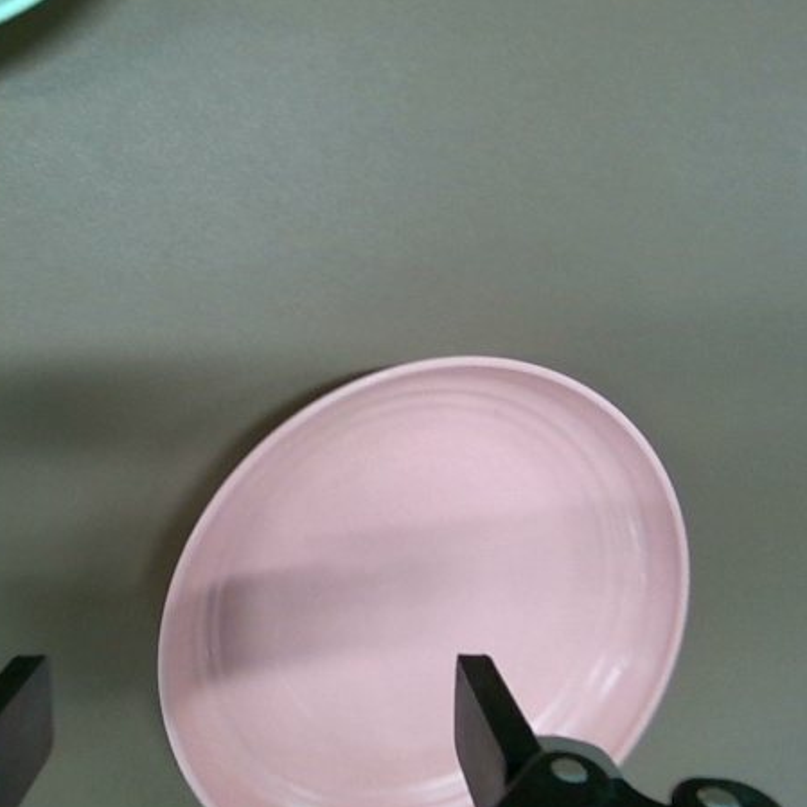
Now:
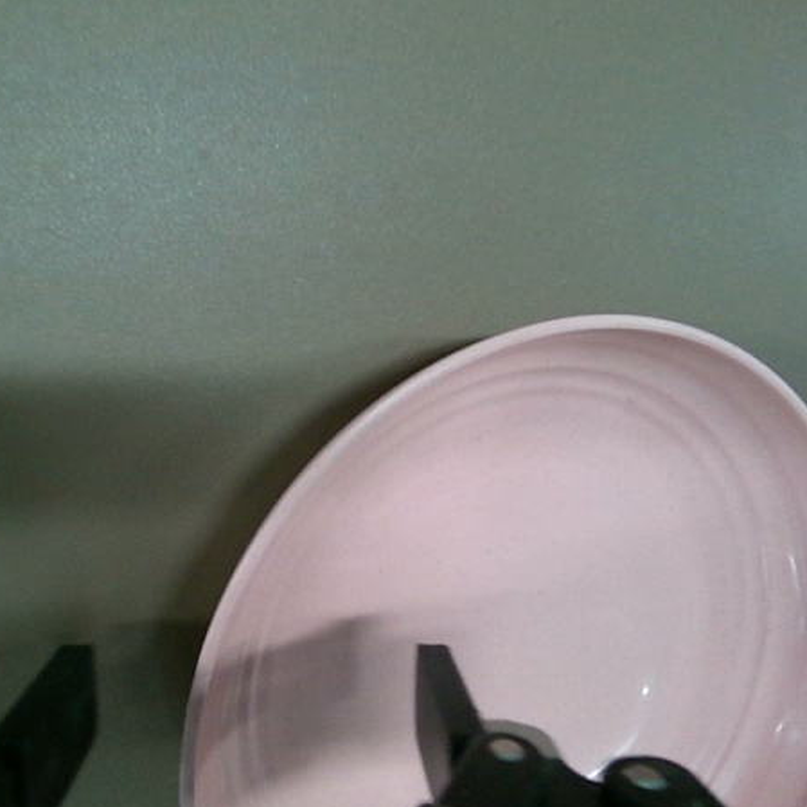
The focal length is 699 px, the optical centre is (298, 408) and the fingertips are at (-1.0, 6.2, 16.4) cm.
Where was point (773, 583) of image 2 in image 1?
[622, 545]
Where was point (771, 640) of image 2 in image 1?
[624, 590]
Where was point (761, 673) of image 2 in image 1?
[617, 611]
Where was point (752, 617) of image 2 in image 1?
[609, 569]
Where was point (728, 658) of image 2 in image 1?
[593, 600]
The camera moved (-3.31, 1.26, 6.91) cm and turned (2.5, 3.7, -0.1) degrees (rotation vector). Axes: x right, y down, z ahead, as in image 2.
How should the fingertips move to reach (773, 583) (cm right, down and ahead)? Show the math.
Same point in image 1: (622, 545)
Lens distortion: small
Corrected for the turn = (622, 545) rotated by (-2.5, -3.7, 0.1) degrees = (571, 573)
Parallax in x = 571 - 773 = -202 px
Pixels from centre = 571 - 298 = 273 px
Depth = (focal length · move right - pixels from centre · move ahead) / parallax = (699 · (-3.31) - 273 · 6.91) / (-202) = (-2313.69 - 1886.43) / (-202) = -4200.12 / (-202) = 20.8 cm
Right of the camera ≈ 14.3 cm
Down from the camera ≈ 5.3 cm
Offset = (right, down, depth) - fingertips = (14.3, 5.3, 20.8) - (-1.0, 6.2, 16.4) = (15.3, -0.9, 4.4) cm
If I closed now, would that point be between the fingertips? no
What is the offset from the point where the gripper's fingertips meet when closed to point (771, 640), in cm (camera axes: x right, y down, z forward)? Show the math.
Same point in image 1: (624, 590)
Lens distortion: small
Corrected for the turn = (624, 590) rotated by (-2.5, -3.7, 0.1) degrees = (574, 618)
Parallax in x = 574 - 771 = -197 px
Pixels from centre = 574 - 298 = 276 px
Depth = (focal length · move right - pixels from centre · move ahead) / parallax = (699 · (-3.31) - 276 · 6.91) / (-197) = (-2313.69 - 1907.16) / (-197) = -4220.85 / (-197) = 21.4 cm
Right of the camera ≈ 14.7 cm
Down from the camera ≈ 7.2 cm
Offset = (right, down, depth) - fingertips = (14.7, 7.2, 21.4) - (-1.0, 6.2, 16.4) = (15.7, 1.0, 5.0) cm
If I closed now, would that point be between the fingertips? no
